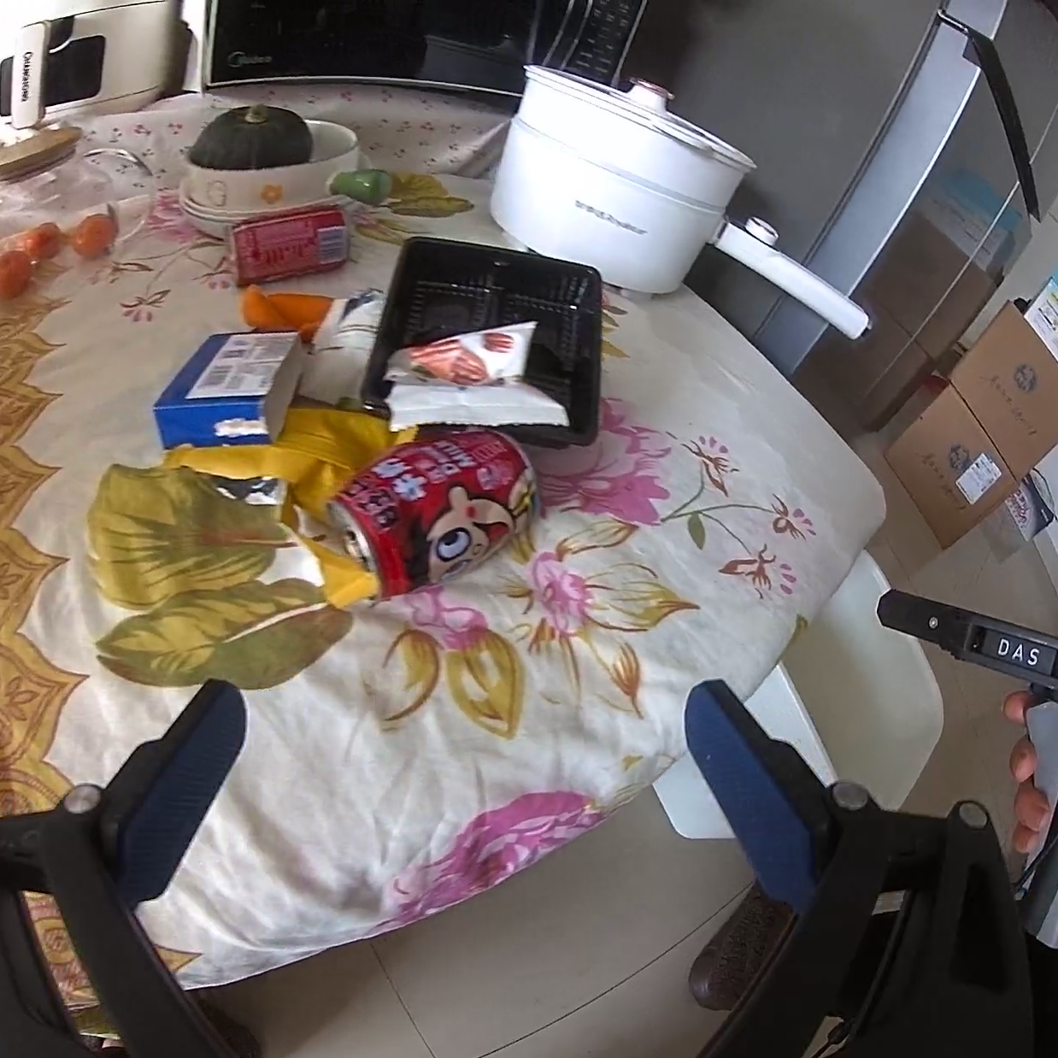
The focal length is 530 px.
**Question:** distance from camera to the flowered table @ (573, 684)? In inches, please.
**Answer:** around 9.0 in

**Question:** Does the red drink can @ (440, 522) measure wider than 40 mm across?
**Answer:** yes

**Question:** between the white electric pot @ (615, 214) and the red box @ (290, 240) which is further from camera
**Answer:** the white electric pot

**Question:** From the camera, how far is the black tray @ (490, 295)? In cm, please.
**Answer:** around 28.2 cm

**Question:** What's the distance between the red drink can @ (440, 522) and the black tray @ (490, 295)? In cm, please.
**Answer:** around 15.6 cm

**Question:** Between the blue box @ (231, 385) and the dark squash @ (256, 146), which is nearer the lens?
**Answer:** the blue box

